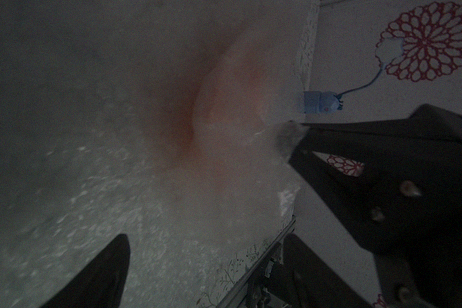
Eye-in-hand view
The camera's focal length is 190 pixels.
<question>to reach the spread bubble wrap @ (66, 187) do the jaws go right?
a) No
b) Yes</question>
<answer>a</answer>
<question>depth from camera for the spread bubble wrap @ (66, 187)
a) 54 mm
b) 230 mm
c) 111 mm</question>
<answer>c</answer>
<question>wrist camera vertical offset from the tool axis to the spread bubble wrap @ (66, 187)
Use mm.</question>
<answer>Up 12 mm</answer>
